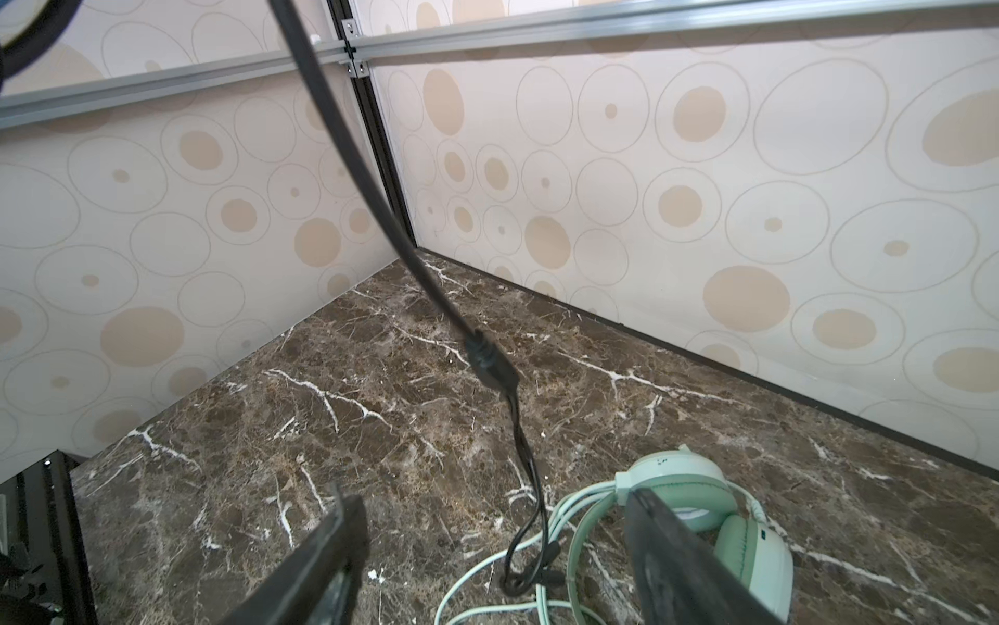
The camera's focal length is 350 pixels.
**Question:** Can you tell me the distance from the gripper's fingers to the mint-green headphones at pixel column 680, row 475 in inches?
**Answer:** 12.3 inches.

